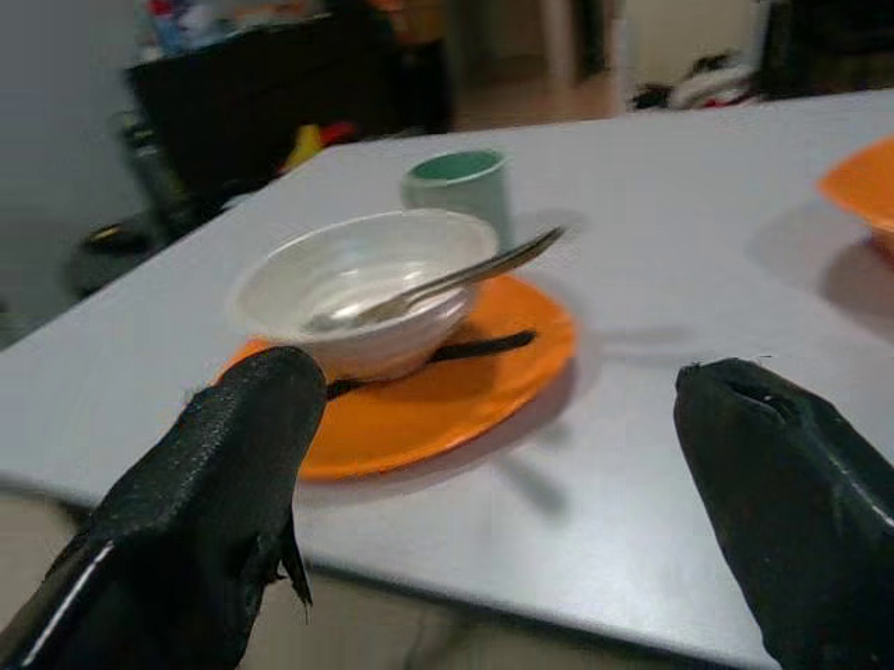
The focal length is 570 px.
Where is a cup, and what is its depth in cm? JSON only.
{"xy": [464, 182], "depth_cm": 40.9}
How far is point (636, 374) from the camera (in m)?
0.32
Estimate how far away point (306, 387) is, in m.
0.10
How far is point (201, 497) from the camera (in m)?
0.06
